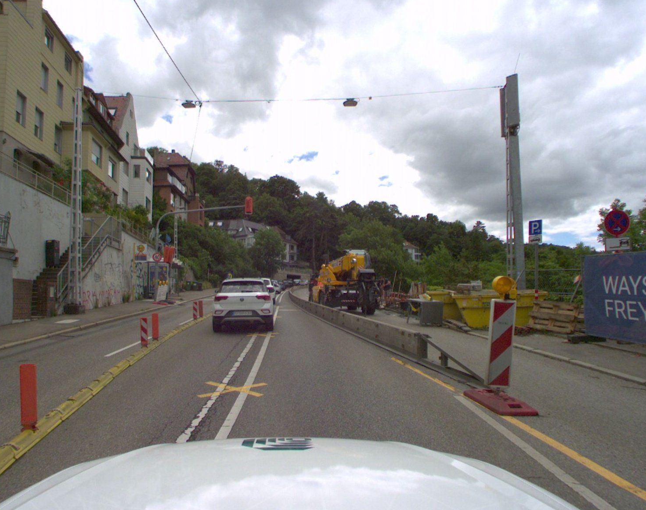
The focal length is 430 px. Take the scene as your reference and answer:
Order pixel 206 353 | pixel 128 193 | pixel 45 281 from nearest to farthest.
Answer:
pixel 206 353 → pixel 45 281 → pixel 128 193

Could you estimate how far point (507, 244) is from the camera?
17074mm

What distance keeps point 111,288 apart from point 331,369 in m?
18.2

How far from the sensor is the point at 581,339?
34.6ft

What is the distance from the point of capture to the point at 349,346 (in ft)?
31.4

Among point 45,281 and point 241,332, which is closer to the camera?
point 241,332

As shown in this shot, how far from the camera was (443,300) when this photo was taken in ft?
51.9

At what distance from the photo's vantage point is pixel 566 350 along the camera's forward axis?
31.2 ft

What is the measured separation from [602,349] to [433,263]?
35.9m

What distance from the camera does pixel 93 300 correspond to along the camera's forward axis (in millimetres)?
18862

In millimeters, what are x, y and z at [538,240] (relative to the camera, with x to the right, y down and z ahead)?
(5890, -357, 12854)

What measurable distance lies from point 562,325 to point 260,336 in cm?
803

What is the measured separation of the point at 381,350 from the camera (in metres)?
9.01

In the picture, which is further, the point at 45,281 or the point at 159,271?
the point at 159,271

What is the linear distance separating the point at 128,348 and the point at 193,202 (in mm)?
70547

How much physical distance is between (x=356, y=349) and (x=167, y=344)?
441 cm

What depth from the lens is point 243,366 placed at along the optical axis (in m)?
7.27

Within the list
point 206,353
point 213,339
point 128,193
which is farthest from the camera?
point 128,193

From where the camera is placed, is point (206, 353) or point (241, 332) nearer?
point (206, 353)

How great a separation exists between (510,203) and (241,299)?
11578 millimetres

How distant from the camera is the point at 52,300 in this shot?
1493 cm

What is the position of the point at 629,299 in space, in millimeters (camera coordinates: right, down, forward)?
(5967, 897, 9266)

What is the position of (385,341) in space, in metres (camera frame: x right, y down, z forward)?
(1.31, 1.92, 9.67)
